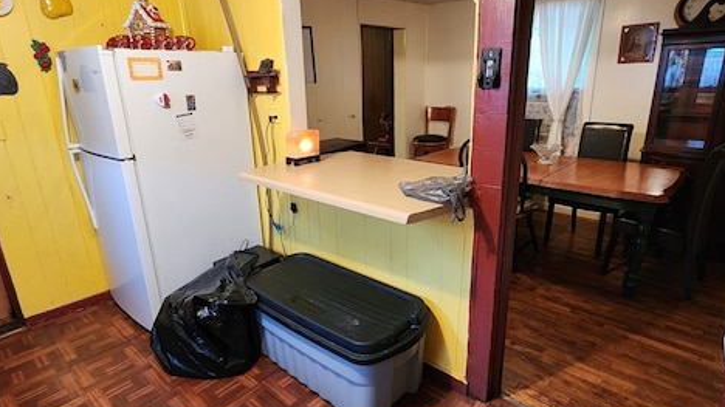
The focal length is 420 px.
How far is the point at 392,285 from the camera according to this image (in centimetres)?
193

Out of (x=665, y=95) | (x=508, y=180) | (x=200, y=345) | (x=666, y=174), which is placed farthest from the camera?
(x=665, y=95)

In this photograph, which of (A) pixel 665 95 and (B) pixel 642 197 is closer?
(B) pixel 642 197

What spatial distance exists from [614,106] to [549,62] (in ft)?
2.35

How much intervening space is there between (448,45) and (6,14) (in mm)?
3965

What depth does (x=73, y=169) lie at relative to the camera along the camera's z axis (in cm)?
240

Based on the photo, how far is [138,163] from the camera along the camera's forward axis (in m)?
2.02

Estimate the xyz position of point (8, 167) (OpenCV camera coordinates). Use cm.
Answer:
(-186, -19, 222)

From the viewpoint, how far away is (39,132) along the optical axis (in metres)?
2.29

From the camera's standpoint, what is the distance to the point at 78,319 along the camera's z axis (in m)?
2.49

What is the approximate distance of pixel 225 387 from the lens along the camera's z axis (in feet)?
6.27

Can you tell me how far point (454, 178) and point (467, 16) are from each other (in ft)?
12.0

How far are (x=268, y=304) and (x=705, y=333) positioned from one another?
2.27m

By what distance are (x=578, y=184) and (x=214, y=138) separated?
2.07 metres

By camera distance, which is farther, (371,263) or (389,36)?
(389,36)

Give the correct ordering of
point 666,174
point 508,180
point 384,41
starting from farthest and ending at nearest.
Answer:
point 384,41 > point 666,174 > point 508,180

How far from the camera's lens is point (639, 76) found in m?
3.44

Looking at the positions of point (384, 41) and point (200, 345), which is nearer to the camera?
point (200, 345)

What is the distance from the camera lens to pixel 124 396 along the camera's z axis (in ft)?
6.12

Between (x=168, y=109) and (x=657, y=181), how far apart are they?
8.92 feet

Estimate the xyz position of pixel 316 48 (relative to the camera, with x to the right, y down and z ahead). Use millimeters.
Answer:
(-426, -1456, 3939)

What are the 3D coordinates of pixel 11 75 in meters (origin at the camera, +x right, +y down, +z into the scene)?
(-1.78, -0.65, 2.15)

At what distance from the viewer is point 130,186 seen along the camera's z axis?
202 cm
